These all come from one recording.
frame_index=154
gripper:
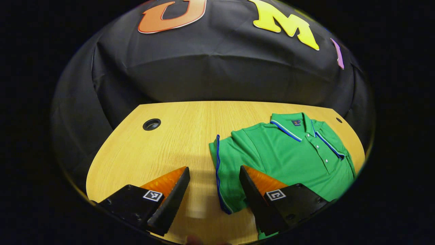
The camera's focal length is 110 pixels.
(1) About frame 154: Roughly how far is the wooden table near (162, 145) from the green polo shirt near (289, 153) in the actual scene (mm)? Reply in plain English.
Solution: The distance separating the wooden table near (162, 145) and the green polo shirt near (289, 153) is roughly 249 mm.
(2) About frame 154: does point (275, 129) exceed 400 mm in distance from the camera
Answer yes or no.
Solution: No.
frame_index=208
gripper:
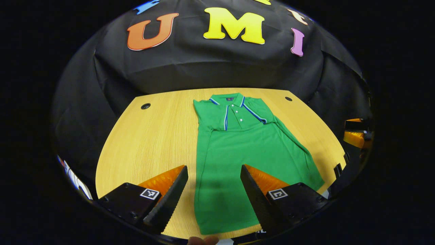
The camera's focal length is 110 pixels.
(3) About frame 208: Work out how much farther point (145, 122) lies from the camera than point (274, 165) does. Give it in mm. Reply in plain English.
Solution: The depth of point (145, 122) exceeds that of point (274, 165) by 117 mm.
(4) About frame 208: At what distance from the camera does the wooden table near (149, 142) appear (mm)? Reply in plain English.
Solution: In camera coordinates, the wooden table near (149, 142) has a depth of 292 mm.
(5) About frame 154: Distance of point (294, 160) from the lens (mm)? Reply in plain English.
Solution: Point (294, 160) appears at a camera distance of 156 mm.
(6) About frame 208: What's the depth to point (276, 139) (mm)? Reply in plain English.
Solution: The distance from the camera to point (276, 139) comes out to 319 mm.
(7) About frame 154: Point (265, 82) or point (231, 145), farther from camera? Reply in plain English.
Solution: For point (265, 82) versus point (231, 145), the deeper object is point (265, 82).
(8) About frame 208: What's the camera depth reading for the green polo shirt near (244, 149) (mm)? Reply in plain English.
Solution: From where the picture was taken, the green polo shirt near (244, 149) is about 291 mm away.
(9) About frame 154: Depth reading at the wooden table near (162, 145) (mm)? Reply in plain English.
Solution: The wooden table near (162, 145) has a depth from the camera of 189 mm.
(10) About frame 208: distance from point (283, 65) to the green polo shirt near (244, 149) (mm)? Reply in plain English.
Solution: The Euclidean distance from point (283, 65) to the green polo shirt near (244, 149) measures 670 mm.
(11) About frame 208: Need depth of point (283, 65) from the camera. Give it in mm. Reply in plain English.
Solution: As far as I can tell, point (283, 65) is 513 mm from the camera.
